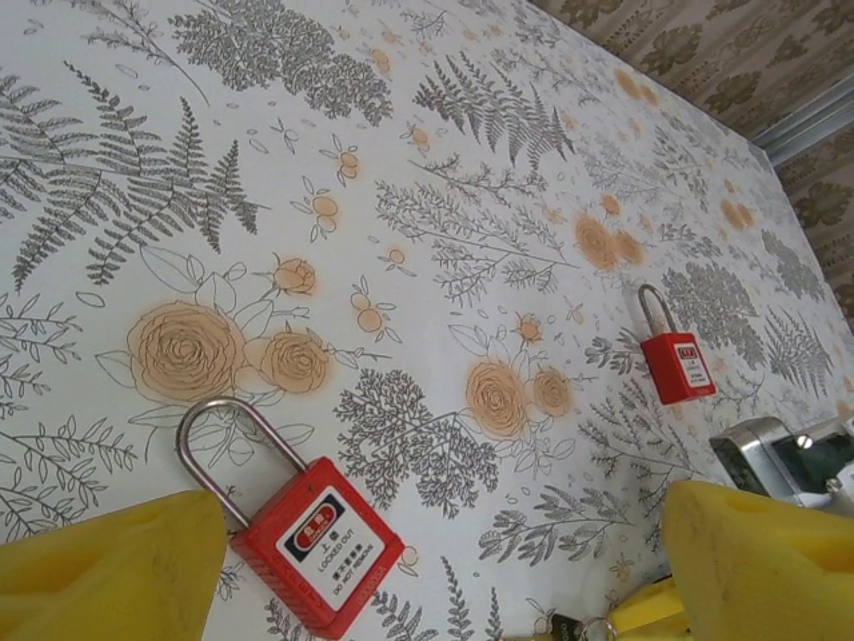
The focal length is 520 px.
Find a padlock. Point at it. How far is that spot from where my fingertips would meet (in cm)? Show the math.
Where the fingertips would meet: at (441, 511), depth ≈ 9.4 cm
Padlock: at (318, 544), depth ≈ 17.0 cm
Forward = object depth − fingertip depth = 17.0 − 9.4 = 7.6 cm
Right of the fingertips ≈ -3.9 cm
Down from the fingertips ≈ 3.9 cm
Distance = √(forward² + right² + down²) = √(7.6² + (-3.9)² + 3.9²) = 9.4 cm
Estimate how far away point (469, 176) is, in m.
0.33
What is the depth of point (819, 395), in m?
0.50
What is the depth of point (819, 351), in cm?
55.2
